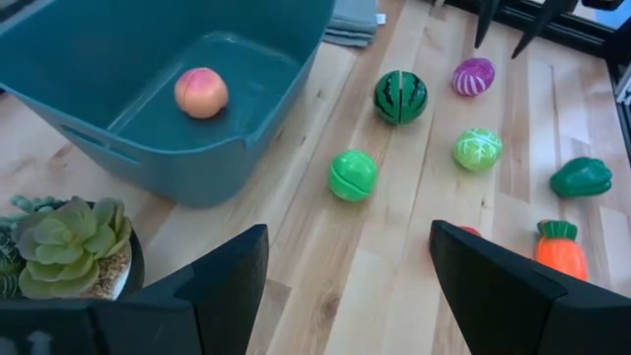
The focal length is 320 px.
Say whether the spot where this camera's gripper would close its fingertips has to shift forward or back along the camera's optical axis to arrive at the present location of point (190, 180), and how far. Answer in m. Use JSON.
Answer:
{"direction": "forward", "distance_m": 0.132}

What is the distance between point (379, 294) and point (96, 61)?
0.338 metres

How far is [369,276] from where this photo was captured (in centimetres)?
30.1

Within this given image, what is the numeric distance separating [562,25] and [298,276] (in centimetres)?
66.4

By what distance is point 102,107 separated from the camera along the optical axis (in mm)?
312

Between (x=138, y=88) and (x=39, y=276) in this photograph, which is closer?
(x=39, y=276)

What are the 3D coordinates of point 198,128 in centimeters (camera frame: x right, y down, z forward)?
(-13.2, -5.8, 35.1)

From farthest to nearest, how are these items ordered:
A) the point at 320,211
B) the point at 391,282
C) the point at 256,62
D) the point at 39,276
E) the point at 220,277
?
the point at 256,62
the point at 320,211
the point at 391,282
the point at 39,276
the point at 220,277

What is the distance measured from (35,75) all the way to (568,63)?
731 millimetres

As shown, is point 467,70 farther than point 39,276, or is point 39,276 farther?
point 467,70

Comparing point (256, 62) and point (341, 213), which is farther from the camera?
point (256, 62)

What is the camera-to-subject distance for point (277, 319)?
0.269m

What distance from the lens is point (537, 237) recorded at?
0.353m

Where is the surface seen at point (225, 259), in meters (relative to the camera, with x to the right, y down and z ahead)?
(-0.023, 0.019, 0.077)

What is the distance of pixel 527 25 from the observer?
571 mm

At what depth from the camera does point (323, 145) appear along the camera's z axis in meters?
0.371

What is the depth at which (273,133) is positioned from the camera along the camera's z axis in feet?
1.079

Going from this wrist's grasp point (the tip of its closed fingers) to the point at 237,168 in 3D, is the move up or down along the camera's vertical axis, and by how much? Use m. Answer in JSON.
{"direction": "up", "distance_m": 0.030}

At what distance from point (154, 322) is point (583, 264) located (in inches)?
15.13

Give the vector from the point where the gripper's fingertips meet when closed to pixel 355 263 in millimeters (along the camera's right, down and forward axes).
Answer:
(25, 60, 195)

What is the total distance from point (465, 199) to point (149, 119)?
1.193ft

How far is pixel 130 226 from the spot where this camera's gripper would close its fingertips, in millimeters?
177

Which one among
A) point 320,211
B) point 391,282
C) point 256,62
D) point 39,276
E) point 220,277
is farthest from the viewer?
point 256,62

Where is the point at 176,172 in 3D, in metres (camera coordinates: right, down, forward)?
(-0.100, -0.006, 0.226)

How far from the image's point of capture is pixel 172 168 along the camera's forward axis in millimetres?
219

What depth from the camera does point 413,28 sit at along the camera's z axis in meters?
0.527
